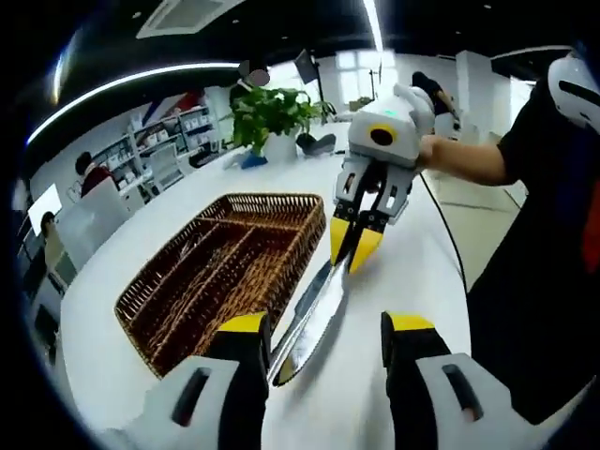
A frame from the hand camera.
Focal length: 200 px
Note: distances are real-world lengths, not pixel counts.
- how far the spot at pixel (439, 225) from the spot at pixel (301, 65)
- Best guess: 87.2 inches.
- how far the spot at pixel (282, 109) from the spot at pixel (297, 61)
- Best guess: 69.9 inches.
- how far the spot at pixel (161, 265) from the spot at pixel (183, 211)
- Best guess: 12.4 inches.
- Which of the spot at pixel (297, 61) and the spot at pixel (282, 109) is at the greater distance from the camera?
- The more distant is the spot at pixel (297, 61).
